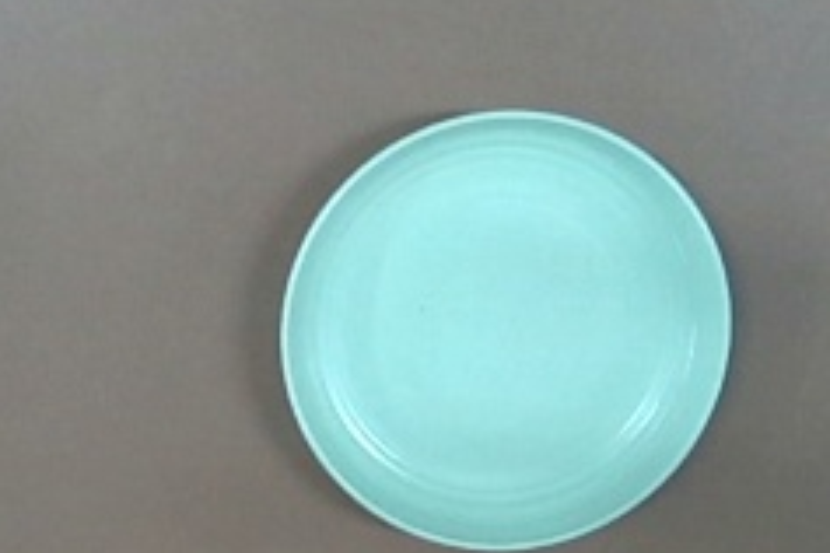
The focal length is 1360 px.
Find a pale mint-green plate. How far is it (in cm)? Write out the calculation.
Pixel: (509, 302)
Endpoints: (281, 330), (730, 330)
Apparent size = 730 − 281 = 449 px
Real size ≈ 19.8 cm
Depth = focal length × real size / apparent size = 1360 × 19.8 / 449 = 60.0 cm
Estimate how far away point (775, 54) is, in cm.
59.5
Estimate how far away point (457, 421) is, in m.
0.627
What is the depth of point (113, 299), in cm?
62.1
